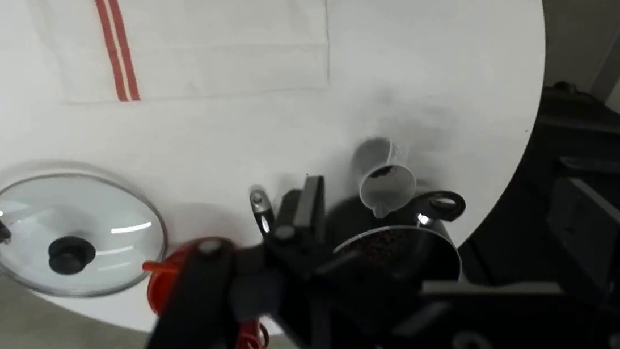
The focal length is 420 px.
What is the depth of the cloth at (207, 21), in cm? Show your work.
Real size: about 33.2 cm
Endpoints: (36, 21), (325, 21)
Size in the image = 325 - 36 = 289 px
Depth = focal length * real size / size in the image = 420 * 33.2 / 289 = 48.2 cm
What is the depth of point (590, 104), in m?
1.448
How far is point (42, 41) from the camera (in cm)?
48.7
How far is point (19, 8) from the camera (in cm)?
46.6
